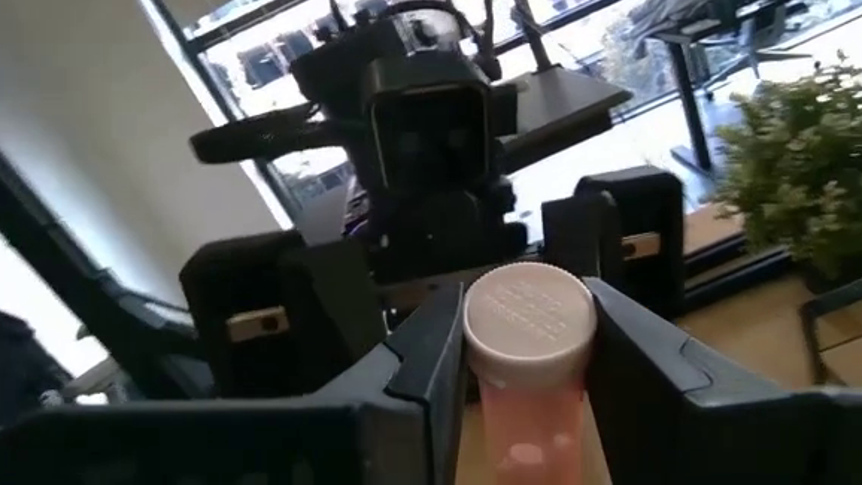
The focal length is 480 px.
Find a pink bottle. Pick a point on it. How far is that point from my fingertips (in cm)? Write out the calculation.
Where the fingertips would meet: pixel (526, 297), depth ≈ 10.9 cm
Pink bottle: pixel (527, 305), depth ≈ 9.2 cm
Forward = object depth − fingertip depth = 9.2 − 10.9 = -1.7 cm
Right of the fingertips ≈ -0.1 cm
Down from the fingertips ≈ -0.1 cm
Distance = √(forward² + right² + down²) = √((-1.7)² + (-0.1)² + (-0.1)²) = 1.7 cm
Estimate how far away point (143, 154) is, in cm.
289.4
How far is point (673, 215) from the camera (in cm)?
16.9
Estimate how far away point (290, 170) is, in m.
3.364
